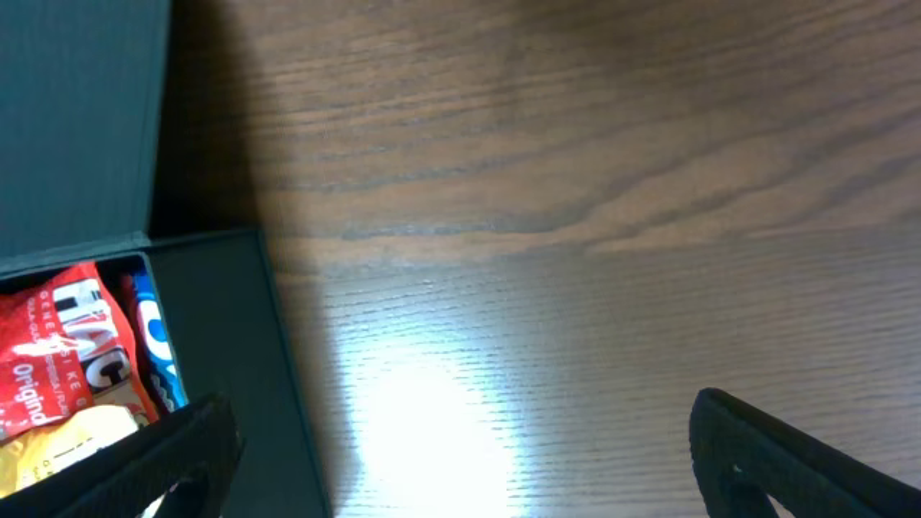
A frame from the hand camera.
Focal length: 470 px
end effector lateral offset to the blue Oreo pack at [146, 318] (mm; count left as positive): +144
alignment offset from the gripper axis to the yellow snack pack at [59, 445] (mm; count left and up as positive): (+174, -88)
the red snack pack at [68, 359] left/right of gripper: left
the blue Oreo pack at [146, 318] distance along gripper axis (mm): 110
the red snack pack at [68, 359] ahead of fingertips along the gripper's axis (mm): 102
gripper advance needed to reach the yellow snack pack at [59, 445] (mm): 77
